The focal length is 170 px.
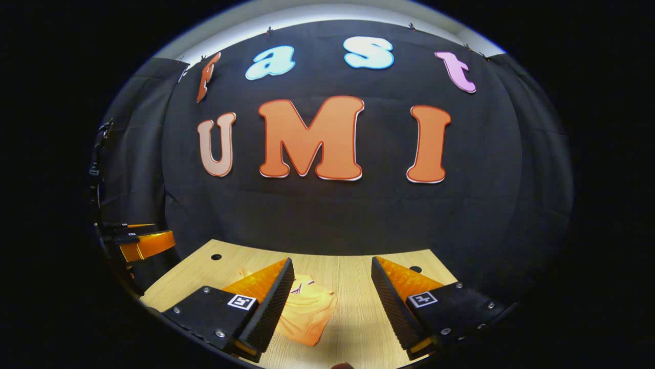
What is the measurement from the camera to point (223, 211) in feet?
2.04

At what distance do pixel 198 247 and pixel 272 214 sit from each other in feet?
1.67

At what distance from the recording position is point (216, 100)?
49.0 cm

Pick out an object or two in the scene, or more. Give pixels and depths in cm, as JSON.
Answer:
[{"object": "bench", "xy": [353, 277], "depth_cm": 49.9}, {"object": "shirt", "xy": [307, 312], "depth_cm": 31.4}]

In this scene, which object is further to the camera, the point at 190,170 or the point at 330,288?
the point at 190,170

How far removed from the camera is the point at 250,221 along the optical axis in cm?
62.1

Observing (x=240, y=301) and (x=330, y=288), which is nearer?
(x=240, y=301)

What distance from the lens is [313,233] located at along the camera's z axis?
0.60 metres

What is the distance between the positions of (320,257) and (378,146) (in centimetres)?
53.4

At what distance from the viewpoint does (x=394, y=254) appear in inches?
23.99

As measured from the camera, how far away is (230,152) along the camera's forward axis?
0.54 meters

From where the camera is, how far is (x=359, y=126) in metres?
0.46

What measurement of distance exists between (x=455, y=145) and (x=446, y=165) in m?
0.09

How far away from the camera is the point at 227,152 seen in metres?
0.55

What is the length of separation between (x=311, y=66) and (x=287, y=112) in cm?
21.9

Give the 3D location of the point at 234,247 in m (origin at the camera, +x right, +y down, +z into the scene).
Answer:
(-0.448, 0.317, 0.644)

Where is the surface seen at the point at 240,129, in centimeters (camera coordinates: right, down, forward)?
(-33.0, -25.0, 51.2)

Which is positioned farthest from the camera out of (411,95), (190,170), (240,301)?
(190,170)
